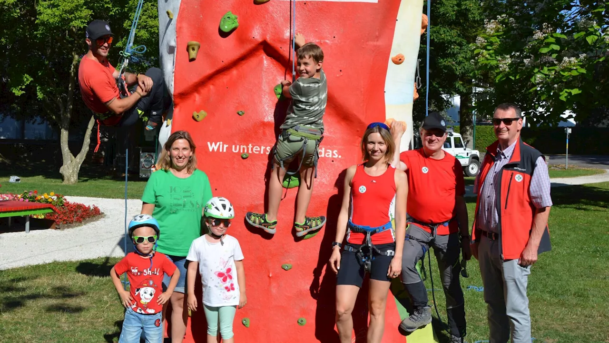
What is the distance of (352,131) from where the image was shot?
574cm

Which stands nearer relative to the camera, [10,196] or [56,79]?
[10,196]

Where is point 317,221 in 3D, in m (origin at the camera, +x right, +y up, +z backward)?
(0.12, -0.46, -5.54)

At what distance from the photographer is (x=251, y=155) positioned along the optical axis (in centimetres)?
564

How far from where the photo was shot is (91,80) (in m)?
5.00

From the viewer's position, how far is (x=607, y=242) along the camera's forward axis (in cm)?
1176

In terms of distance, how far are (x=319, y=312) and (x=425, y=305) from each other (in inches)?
37.9

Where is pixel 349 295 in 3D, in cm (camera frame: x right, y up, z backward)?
(36, -99, -481)

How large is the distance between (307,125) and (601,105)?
1399cm

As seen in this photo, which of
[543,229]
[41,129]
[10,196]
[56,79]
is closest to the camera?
[543,229]

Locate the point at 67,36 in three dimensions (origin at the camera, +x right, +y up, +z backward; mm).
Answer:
(-8995, 5108, -22969)

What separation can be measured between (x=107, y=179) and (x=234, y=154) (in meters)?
22.0

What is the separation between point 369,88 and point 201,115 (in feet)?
5.32

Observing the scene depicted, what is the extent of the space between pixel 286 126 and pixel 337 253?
3.84 feet

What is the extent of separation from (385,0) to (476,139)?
4288cm

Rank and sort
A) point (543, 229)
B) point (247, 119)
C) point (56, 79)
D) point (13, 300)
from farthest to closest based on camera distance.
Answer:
1. point (56, 79)
2. point (13, 300)
3. point (247, 119)
4. point (543, 229)

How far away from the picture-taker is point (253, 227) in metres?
5.60

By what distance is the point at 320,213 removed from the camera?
5664 millimetres

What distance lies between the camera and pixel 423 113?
26.5 meters

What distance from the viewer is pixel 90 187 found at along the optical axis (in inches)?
857

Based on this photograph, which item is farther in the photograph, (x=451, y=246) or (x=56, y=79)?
(x=56, y=79)

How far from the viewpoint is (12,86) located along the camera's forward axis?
2259cm

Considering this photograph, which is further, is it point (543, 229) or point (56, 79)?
point (56, 79)
